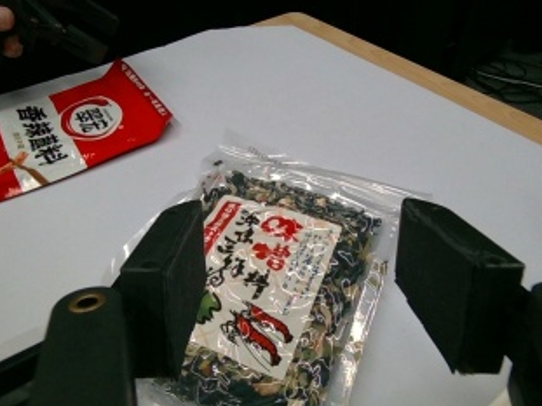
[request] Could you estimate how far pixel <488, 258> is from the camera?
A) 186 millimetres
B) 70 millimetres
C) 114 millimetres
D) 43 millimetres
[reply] B
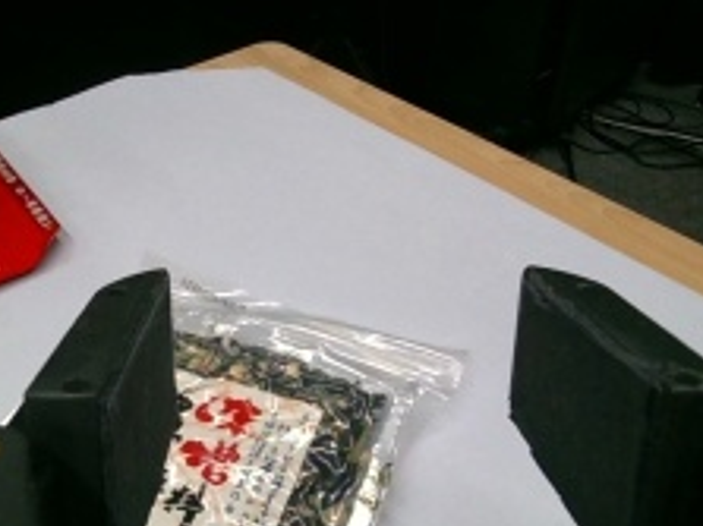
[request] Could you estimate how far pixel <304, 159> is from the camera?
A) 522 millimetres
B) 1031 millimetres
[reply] A
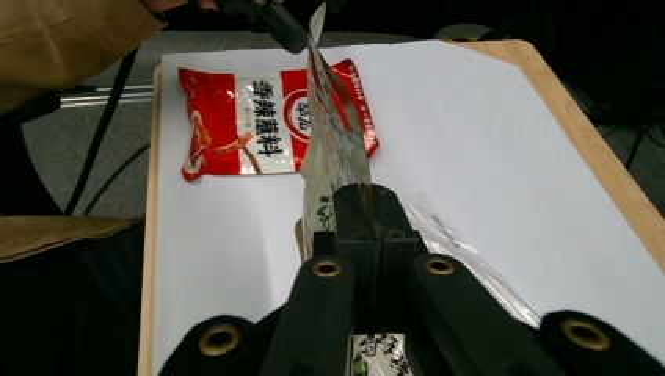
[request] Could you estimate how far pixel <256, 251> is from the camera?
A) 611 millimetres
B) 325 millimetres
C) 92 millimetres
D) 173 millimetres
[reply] B
